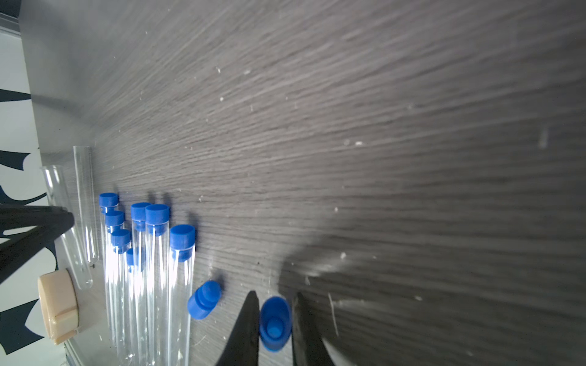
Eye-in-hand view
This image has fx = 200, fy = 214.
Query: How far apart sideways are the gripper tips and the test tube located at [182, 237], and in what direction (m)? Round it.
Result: Left: 0.06 m
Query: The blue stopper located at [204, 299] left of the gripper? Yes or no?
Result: Yes
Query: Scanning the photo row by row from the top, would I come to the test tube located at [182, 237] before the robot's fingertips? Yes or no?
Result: Yes
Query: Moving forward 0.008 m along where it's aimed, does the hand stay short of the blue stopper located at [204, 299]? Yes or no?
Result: Yes
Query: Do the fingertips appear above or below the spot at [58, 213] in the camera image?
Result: Below
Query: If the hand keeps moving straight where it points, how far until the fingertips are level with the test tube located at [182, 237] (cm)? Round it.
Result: About 4 cm
